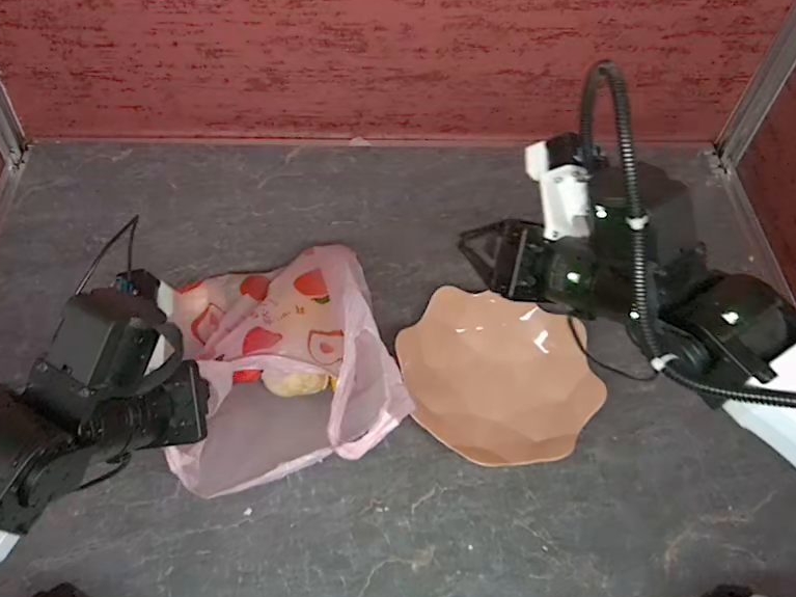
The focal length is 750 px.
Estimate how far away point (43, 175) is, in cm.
119.7
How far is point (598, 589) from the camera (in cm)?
81.8
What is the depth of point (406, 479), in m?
0.888
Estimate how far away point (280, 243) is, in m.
1.114
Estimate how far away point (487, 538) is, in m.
0.848
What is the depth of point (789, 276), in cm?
113.3
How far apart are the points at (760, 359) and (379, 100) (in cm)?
79.9
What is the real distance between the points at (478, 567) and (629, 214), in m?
0.504
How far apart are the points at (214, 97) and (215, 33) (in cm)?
12.4
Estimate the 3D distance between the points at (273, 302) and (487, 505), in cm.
34.8
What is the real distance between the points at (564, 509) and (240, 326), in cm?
43.2
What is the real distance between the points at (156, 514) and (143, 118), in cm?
63.6
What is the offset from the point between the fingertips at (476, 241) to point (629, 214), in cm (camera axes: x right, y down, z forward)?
6.4, -2.6, -21.9
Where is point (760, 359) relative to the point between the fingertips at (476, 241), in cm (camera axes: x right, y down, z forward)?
13.5, 6.7, -25.2
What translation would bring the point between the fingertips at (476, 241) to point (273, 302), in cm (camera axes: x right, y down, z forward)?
-21.7, 8.4, 21.3
